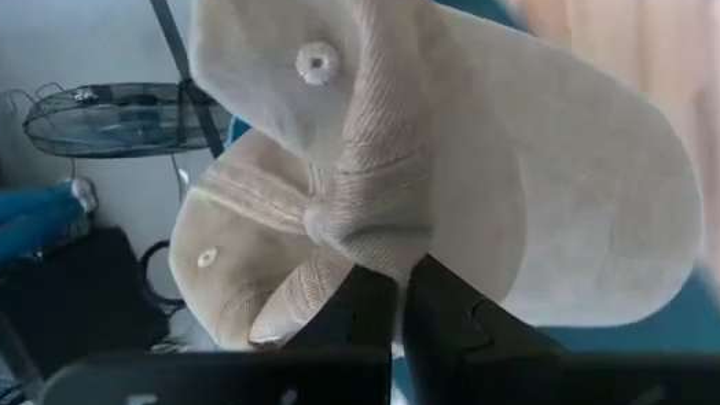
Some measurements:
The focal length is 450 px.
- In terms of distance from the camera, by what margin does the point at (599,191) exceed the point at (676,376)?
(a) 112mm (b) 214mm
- (a) 112mm
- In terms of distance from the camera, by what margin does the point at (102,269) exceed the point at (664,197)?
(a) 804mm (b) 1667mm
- (b) 1667mm
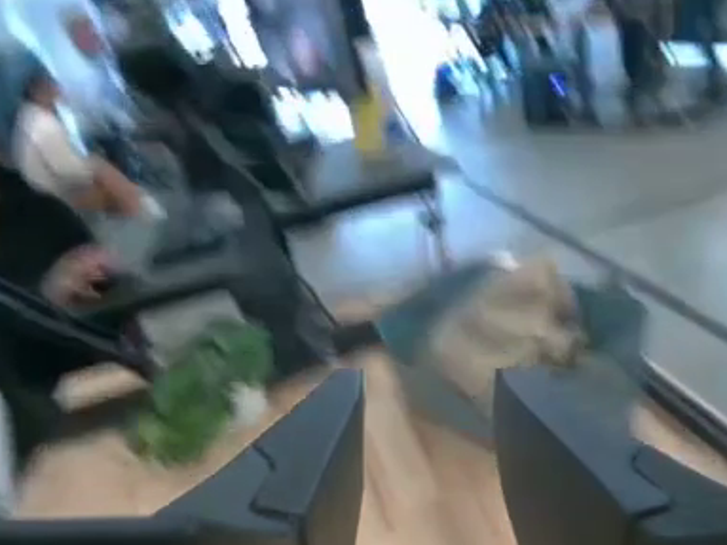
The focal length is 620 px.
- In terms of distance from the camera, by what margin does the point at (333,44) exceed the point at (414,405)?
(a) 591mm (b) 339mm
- (b) 339mm
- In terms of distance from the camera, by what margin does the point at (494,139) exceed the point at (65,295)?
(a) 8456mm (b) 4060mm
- (b) 4060mm
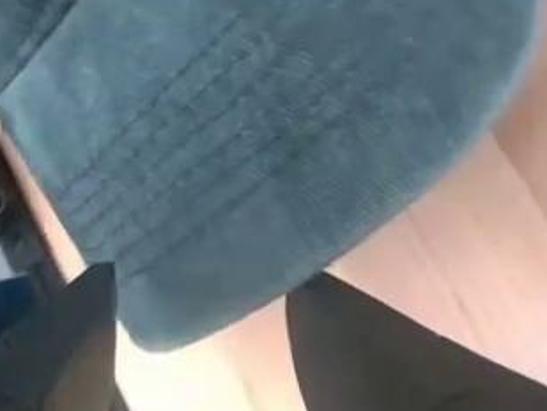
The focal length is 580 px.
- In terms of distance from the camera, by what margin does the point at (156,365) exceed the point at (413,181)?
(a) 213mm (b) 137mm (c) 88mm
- (c) 88mm
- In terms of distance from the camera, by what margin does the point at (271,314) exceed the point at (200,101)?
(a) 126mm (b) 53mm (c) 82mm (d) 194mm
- (b) 53mm
